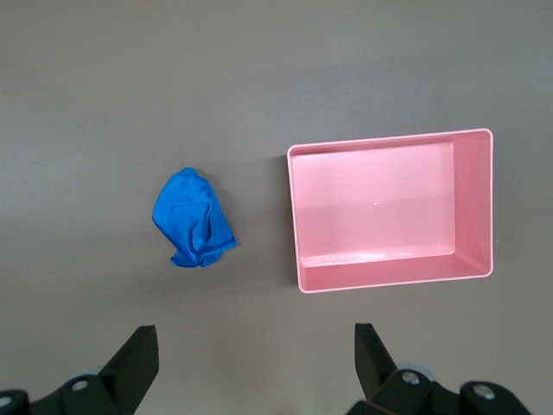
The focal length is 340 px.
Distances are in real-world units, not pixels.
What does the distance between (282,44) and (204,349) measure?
1.975ft

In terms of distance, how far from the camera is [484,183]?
1.793 feet

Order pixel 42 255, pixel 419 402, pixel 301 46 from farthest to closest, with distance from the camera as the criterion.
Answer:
1. pixel 42 255
2. pixel 301 46
3. pixel 419 402

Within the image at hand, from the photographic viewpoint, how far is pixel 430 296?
654 millimetres

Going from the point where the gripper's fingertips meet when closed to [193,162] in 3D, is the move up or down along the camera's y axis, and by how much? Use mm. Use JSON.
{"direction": "up", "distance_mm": 145}

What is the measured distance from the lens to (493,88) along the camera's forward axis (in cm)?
59.9

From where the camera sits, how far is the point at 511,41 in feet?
1.927

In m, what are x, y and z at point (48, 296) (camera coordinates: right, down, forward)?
(-0.455, 0.173, 0.656)

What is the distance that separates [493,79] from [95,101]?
28.44 inches

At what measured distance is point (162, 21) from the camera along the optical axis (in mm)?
584

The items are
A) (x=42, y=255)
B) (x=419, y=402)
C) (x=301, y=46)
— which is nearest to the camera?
(x=419, y=402)

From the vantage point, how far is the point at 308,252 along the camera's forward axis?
644mm

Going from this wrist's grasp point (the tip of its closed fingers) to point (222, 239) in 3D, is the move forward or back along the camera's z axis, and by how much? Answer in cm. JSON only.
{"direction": "forward", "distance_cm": 46.0}

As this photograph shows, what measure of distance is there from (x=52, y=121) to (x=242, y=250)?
0.423 m

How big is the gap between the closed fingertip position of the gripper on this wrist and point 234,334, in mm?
545

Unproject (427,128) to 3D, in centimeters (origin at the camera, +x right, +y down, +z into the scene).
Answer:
(27.2, -14.7, 60.9)

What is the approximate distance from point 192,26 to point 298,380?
0.708 m

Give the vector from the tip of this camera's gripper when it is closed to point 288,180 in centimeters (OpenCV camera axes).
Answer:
(2.9, -11.3, 46.0)

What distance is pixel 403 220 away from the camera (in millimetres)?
632

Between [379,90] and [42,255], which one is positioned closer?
[379,90]

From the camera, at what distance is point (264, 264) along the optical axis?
64.8 centimetres

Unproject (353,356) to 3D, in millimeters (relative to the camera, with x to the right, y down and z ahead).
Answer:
(152, 299, 673)

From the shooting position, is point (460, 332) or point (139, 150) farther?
point (460, 332)

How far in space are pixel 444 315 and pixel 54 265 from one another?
30.47 inches

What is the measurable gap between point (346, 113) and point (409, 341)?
1.528 ft

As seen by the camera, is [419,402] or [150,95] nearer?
[419,402]

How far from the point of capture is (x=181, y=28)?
23.06 inches
